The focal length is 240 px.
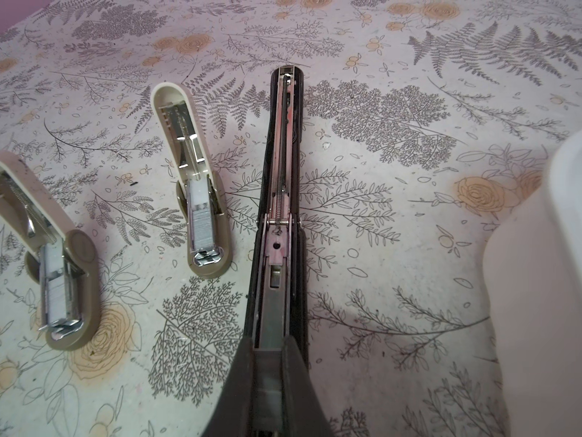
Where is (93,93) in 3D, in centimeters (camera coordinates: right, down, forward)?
(-22.7, -13.4, 25.6)

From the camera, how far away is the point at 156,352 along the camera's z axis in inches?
5.20

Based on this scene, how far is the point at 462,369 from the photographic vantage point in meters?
0.127

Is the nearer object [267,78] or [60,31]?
[267,78]

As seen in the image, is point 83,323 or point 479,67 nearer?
point 83,323

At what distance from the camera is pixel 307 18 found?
30.4cm

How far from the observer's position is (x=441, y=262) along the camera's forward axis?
0.498ft

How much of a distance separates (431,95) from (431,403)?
21.3 centimetres

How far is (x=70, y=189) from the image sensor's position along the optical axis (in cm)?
19.1

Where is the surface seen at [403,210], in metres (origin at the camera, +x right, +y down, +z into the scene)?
(0.073, -0.005, 0.169)

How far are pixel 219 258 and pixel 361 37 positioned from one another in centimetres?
27.2

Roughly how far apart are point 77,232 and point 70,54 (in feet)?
1.034

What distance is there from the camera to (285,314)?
4.46 inches

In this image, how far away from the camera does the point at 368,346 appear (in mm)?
132

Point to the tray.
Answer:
(566, 265)

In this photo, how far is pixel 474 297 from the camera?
14.2cm

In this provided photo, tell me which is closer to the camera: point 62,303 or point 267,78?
point 62,303

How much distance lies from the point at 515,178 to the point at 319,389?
178 mm
